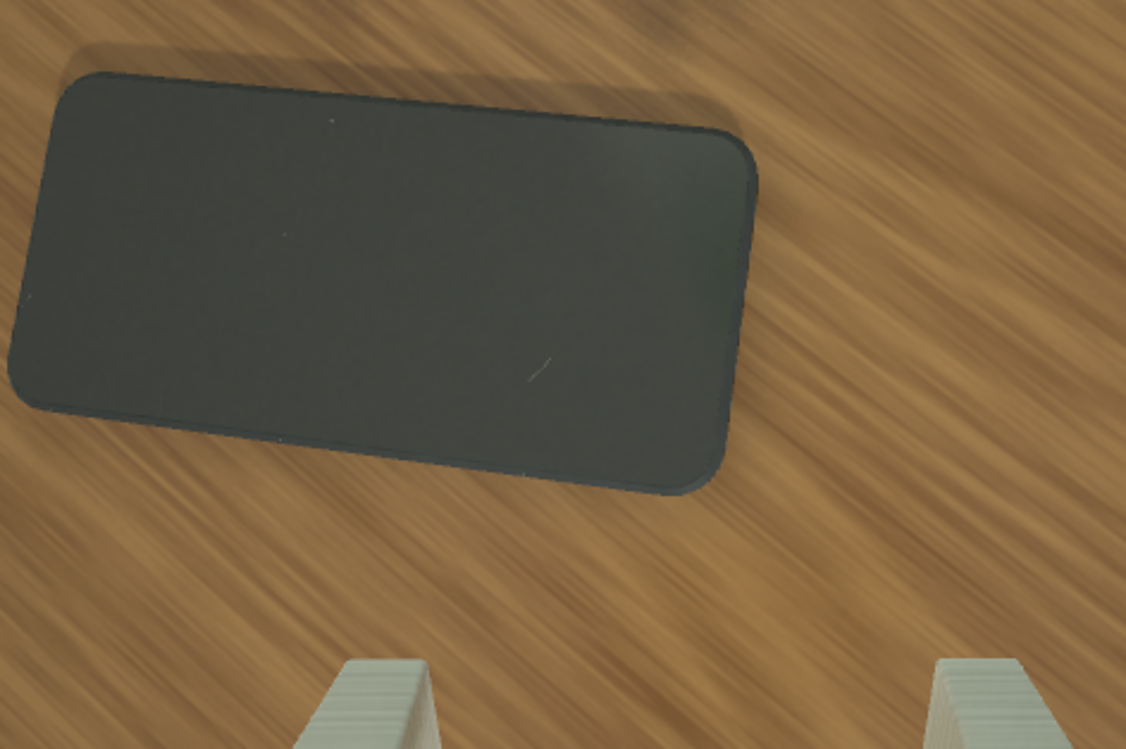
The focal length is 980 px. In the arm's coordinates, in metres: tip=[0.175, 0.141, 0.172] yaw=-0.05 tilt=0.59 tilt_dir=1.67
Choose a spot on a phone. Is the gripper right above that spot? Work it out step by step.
Phone: at (390, 277)
Spot straight below the gripper: (728, 597)
Gap right in the image ≈ -0.067 m
Gap up in the image ≈ 0.064 m
Image right, in the arm's axes = (cos(yaw), sin(yaw)) = (cos(-0.05), sin(-0.05)) = (0.999, -0.050)
Image up, in the arm's axes = (-sin(yaw), cos(yaw)) = (0.050, 0.999)
Move = gap right × image right + gap up × image up = -0.067 × (0.999, -0.050) + 0.064 × (0.050, 0.999) = (-0.064, 0.067) m
Goal = tip + move = (0.175, 0.141) + (-0.064, 0.067) = (0.111, 0.208) m
Length of the move = √((-0.064)² + 0.067²) = 0.093 m
Lined up (within 0.02 m)? 0.093 ≥ 0.02, so no
